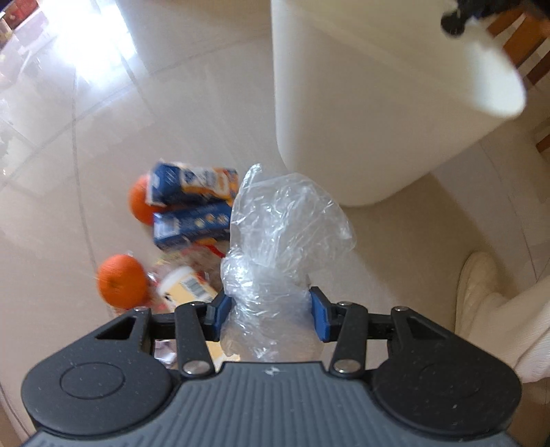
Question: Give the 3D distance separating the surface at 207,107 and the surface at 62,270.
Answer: approximately 14.7 inches

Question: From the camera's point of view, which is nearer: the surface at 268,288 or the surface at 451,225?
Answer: the surface at 268,288

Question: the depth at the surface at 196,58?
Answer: approximately 15.7 inches

